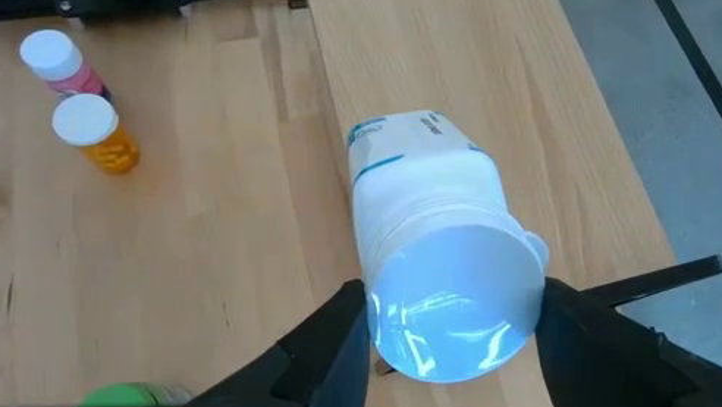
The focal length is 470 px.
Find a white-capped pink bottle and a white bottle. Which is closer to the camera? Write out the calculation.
White-capped pink bottle: at (50, 55), depth ≈ 37.9 cm
White bottle: at (452, 259), depth ≈ 8.7 cm
Depths: 8.7 < 37.9
Closer to the camera: white bottle
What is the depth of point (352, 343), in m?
0.081
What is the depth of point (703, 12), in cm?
161.6
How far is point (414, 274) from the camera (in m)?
0.087
